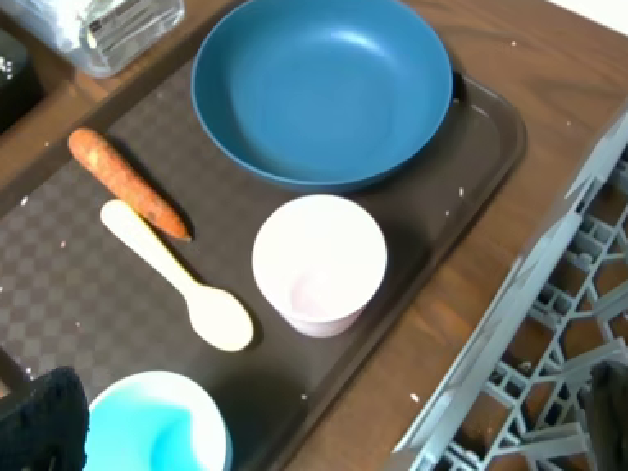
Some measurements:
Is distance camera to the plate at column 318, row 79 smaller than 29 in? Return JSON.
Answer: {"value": true}
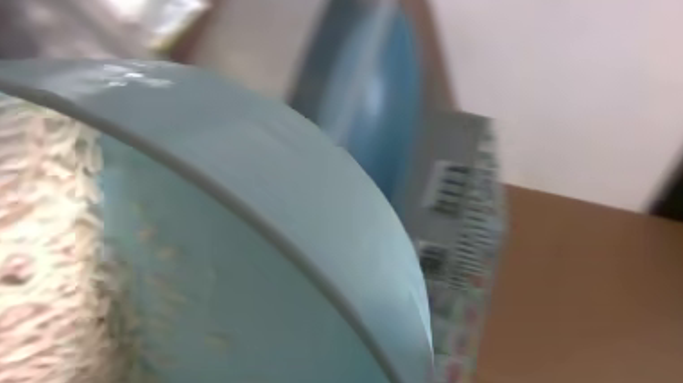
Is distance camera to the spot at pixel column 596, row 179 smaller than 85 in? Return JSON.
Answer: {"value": true}
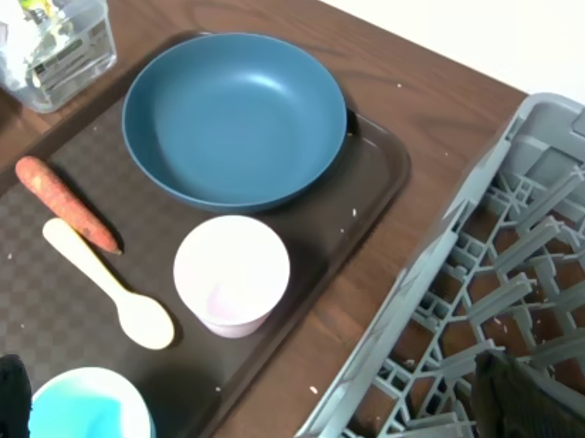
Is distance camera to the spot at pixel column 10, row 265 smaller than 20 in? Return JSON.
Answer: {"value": true}
